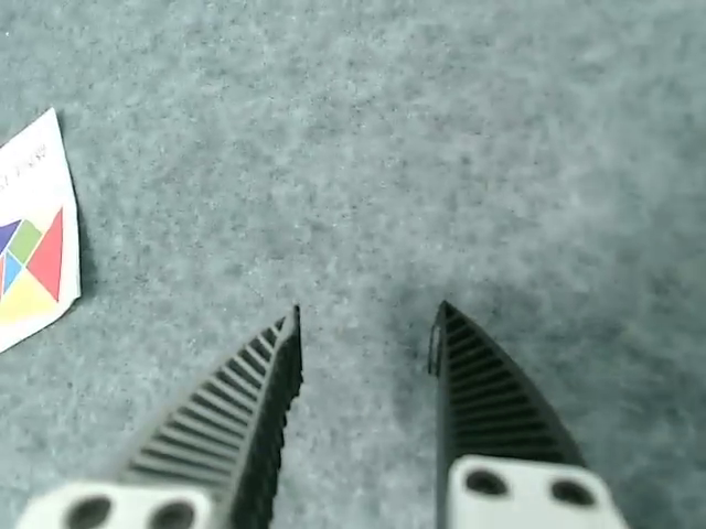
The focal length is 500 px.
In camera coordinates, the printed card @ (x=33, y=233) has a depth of 208 mm.
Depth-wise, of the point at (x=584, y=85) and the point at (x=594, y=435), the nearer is the point at (x=594, y=435).
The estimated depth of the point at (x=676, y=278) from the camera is 121 mm.
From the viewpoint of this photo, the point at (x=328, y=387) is 141 mm away.
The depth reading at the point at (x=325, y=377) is 142 mm.
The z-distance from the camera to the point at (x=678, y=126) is 130 mm.
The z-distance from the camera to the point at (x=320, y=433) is 139 mm.
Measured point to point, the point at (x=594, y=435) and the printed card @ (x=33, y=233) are 214 mm apart.
